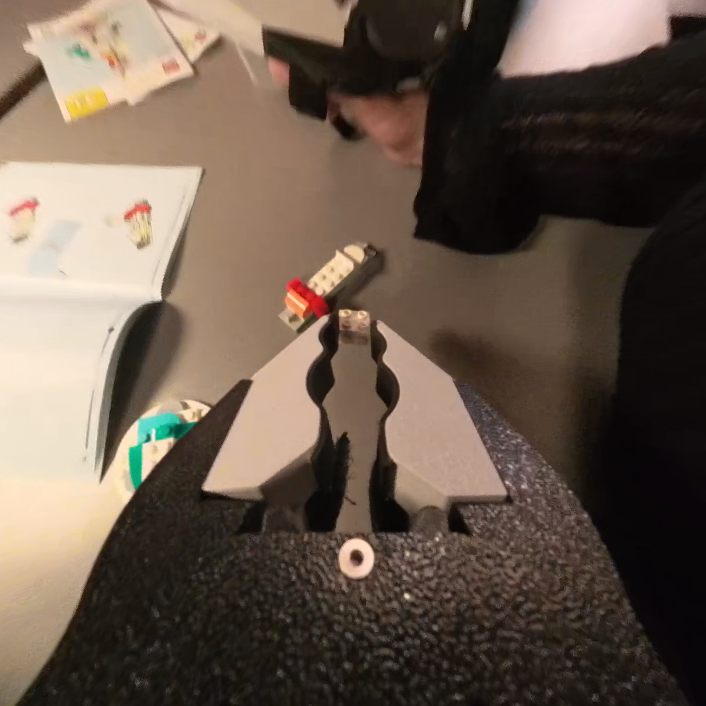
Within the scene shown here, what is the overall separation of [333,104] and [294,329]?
0.550 ft

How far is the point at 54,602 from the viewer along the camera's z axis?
0.489 ft

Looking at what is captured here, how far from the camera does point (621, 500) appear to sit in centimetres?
15.5

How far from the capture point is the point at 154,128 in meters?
0.27

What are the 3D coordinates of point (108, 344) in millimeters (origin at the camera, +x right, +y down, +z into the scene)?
(-141, -5, 171)

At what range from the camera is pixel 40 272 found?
209 mm

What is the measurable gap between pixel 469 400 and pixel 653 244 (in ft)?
0.40

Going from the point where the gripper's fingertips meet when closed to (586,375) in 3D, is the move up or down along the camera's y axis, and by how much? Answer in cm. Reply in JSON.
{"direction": "down", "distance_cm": 2.9}

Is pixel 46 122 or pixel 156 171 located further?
pixel 46 122

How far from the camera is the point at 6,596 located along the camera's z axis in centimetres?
15.0

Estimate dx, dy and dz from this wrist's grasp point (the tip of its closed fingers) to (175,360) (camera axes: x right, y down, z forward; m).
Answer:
(-0.115, 0.020, 0.040)

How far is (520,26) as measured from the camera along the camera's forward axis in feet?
1.03

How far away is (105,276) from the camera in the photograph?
8.26 inches

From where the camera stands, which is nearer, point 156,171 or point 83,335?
point 83,335

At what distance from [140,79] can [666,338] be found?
1.497ft

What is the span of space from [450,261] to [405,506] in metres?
0.18

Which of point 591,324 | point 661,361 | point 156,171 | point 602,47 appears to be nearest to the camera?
point 661,361

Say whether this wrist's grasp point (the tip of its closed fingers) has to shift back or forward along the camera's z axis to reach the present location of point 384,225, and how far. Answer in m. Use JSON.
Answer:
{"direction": "forward", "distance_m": 0.076}

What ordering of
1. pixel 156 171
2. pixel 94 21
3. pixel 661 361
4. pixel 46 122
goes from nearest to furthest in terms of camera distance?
1. pixel 661 361
2. pixel 156 171
3. pixel 46 122
4. pixel 94 21

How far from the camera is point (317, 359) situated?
0.10 metres

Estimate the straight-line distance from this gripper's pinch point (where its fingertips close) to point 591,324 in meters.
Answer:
0.16

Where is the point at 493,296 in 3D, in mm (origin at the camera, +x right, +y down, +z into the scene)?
(97, -39, 205)

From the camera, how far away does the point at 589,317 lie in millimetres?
198

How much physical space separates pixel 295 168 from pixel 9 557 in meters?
0.31

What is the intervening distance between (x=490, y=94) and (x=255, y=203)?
0.18 metres

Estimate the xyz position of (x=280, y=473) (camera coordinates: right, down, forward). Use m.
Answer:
(-0.016, 0.027, 0.067)

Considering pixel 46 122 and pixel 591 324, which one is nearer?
pixel 591 324
